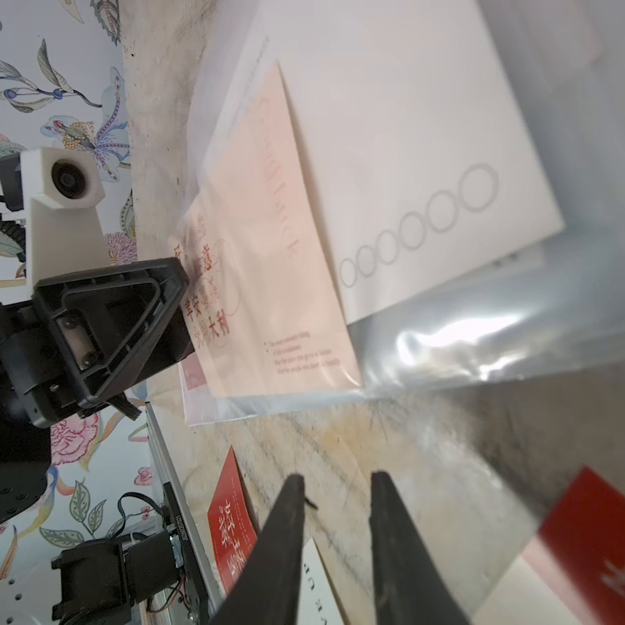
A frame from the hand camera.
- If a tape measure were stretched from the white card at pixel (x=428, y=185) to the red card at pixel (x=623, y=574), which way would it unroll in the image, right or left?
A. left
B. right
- B.
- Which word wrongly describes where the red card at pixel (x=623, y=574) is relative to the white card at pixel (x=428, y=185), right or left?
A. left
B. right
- A.
